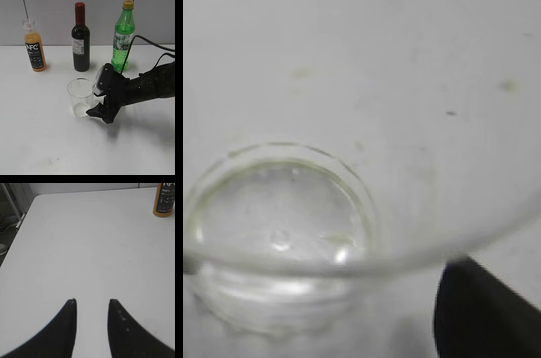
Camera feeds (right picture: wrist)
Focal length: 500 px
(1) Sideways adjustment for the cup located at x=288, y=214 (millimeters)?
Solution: 5 millimeters to the left
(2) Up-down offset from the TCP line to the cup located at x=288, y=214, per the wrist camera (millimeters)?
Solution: 6 millimeters up
